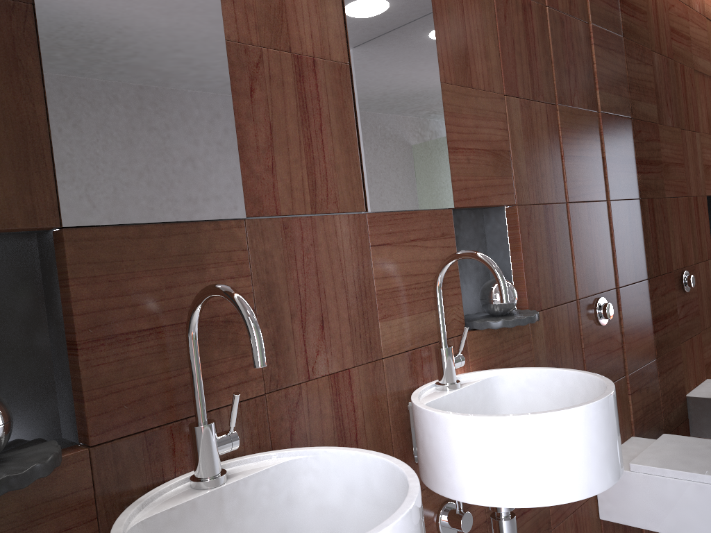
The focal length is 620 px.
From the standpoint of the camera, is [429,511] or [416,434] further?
[429,511]

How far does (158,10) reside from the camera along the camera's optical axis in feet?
3.29

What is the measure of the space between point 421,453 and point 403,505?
498mm

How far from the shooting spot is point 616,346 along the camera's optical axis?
7.17ft

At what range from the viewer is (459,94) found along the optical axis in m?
1.61

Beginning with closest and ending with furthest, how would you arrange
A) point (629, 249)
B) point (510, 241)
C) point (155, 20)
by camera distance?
1. point (155, 20)
2. point (510, 241)
3. point (629, 249)

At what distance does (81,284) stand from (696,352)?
2.24m

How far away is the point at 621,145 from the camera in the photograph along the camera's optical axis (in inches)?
91.5

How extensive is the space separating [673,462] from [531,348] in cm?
61

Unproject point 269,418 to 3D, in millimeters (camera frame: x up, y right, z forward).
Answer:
(-275, -156, 1110)

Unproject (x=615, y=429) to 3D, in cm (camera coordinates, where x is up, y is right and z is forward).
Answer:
(-31, 50, 117)

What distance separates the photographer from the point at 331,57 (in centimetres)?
128

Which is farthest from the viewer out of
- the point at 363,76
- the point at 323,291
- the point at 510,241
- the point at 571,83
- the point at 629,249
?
the point at 629,249

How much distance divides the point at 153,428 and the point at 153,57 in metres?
0.59

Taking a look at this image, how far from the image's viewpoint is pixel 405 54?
1449mm

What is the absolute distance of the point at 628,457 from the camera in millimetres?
2044

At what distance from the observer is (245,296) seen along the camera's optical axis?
109 centimetres

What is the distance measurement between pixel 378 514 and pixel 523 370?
2.08 ft

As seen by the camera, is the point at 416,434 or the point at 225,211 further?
the point at 416,434

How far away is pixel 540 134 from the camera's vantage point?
6.23 ft

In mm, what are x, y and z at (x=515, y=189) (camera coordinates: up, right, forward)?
(221, 461, 1774)

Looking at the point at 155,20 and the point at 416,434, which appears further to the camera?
the point at 416,434

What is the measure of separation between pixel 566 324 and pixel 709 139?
941mm
